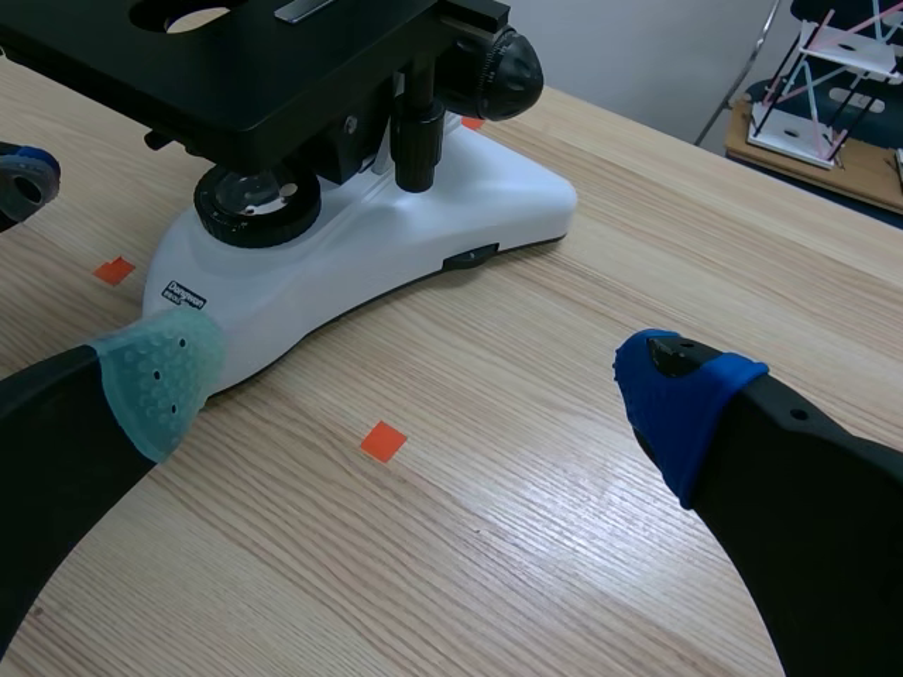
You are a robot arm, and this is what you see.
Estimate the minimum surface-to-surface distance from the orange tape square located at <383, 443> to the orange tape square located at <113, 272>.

about 19.6 centimeters

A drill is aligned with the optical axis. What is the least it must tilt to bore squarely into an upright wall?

about 55 degrees

